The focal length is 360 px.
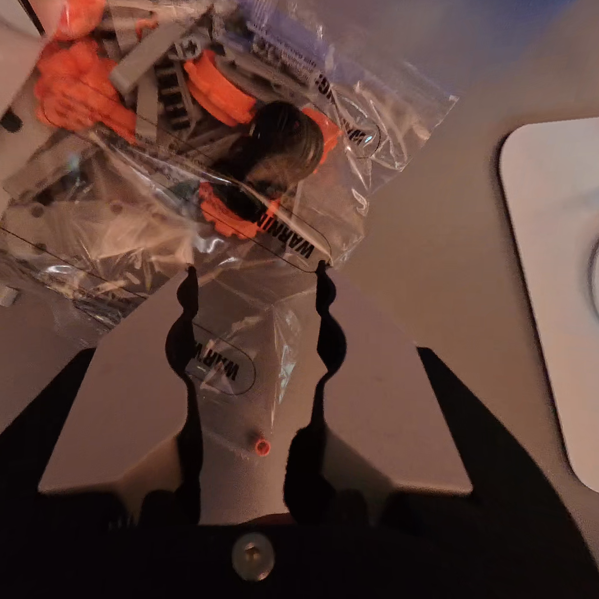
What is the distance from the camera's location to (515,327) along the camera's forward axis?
0.230 m

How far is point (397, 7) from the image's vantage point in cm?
22.5

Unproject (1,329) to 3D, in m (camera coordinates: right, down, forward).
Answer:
(-0.127, 0.013, 0.140)

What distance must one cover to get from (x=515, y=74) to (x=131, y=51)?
234 mm

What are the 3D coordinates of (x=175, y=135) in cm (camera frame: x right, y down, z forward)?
(-5.1, -6.6, 14.2)

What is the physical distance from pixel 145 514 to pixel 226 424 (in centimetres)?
11.7

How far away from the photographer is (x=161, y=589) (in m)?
0.044

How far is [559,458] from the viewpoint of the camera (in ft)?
0.759

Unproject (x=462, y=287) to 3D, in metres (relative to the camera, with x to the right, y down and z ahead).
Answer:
(0.091, -0.007, 0.221)

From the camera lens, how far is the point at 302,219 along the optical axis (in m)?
0.157

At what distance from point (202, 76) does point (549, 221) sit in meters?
0.217

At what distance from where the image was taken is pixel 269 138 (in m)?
0.151

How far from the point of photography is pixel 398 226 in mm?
211

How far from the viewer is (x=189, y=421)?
70 mm

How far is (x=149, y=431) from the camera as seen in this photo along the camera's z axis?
6.7cm
